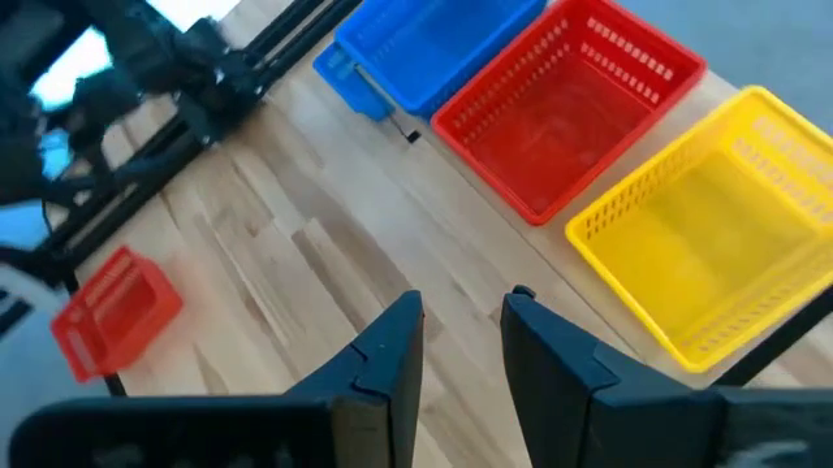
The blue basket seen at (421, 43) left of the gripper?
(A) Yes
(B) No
(A) Yes

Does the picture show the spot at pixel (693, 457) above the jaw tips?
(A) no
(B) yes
(A) no

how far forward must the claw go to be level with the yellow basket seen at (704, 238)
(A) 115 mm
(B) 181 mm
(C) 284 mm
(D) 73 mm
(B) 181 mm

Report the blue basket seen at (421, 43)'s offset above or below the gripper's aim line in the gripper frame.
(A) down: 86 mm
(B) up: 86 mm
(B) up: 86 mm

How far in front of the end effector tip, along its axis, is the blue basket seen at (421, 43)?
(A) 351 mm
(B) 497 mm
(A) 351 mm

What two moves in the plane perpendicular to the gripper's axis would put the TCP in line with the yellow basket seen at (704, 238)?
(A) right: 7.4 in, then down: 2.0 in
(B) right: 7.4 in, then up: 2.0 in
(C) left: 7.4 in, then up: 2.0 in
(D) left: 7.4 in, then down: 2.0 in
(A) right: 7.4 in, then down: 2.0 in

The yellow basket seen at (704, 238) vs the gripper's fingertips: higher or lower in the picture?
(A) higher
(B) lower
(A) higher

